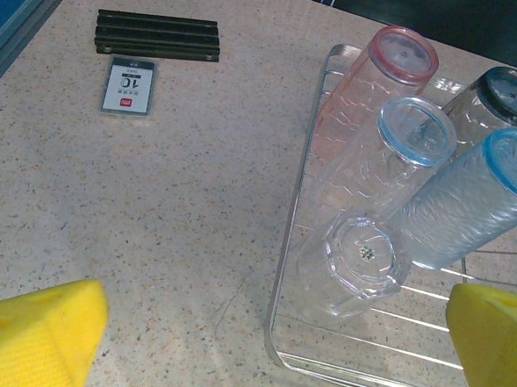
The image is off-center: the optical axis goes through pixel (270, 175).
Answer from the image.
**Express the small card's location in a fingertip-centered frame whose axes match the camera (x right, y down, z forward). Units: cm.**
(-16.4, -13.7, 29.8)

**Find the black ridged bar in the camera frame (x right, y down, z forward) and report its coordinates in cm.**
(-14.5, -18.0, 43.3)

